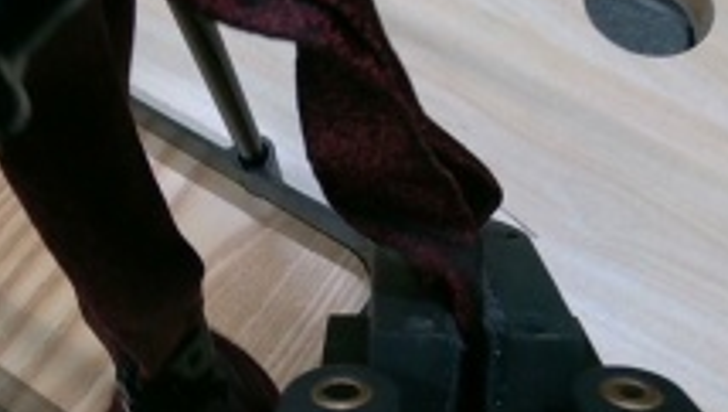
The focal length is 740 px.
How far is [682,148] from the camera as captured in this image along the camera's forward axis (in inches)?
10.17

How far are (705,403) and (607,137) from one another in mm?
95

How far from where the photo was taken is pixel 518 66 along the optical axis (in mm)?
273

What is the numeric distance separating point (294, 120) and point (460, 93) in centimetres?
6.1

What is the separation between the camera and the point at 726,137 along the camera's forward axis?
0.26 m

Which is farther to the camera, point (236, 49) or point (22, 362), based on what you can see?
point (236, 49)

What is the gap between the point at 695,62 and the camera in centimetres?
27.3

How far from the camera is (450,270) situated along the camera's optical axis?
0.290 feet

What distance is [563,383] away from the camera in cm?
8.0

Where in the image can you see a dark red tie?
(341,42)

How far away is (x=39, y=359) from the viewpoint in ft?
0.73

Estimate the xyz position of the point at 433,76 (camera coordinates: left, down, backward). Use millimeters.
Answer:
(-26, -47, -272)

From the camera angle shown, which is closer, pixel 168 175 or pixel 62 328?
pixel 62 328

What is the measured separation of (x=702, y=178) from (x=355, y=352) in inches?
7.97

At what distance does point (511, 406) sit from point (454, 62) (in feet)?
0.69

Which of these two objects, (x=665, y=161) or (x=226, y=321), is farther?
(x=665, y=161)

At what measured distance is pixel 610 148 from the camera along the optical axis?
258 mm

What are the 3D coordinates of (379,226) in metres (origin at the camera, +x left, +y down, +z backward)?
(-0.002, 0.003, -0.091)
